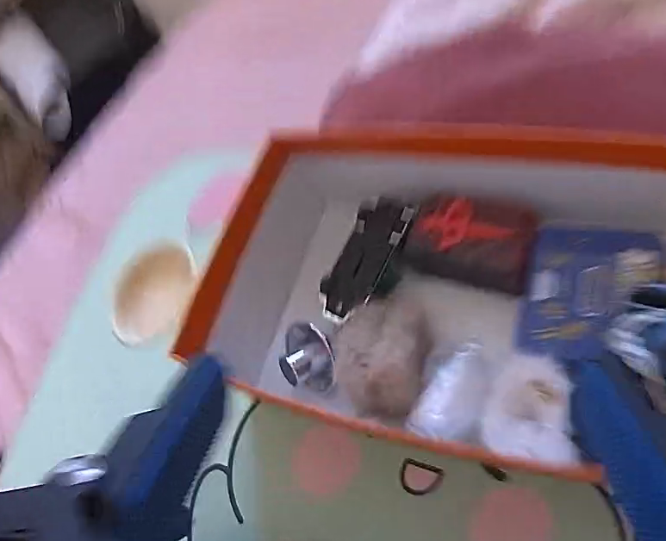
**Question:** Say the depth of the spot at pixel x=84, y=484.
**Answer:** 71 mm

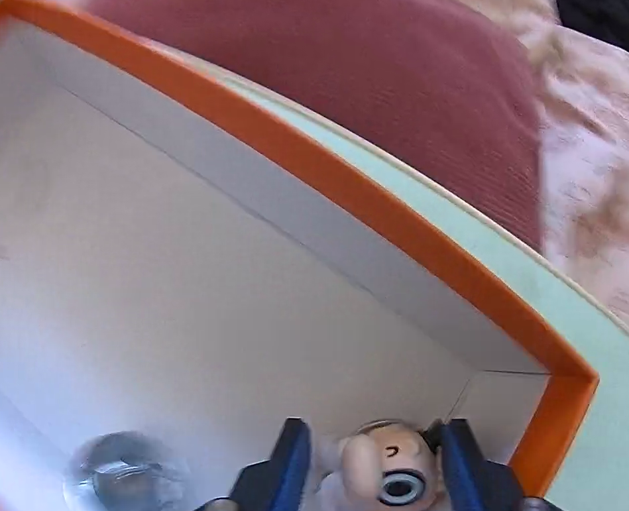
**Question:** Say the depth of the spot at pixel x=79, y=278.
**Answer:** 130 mm

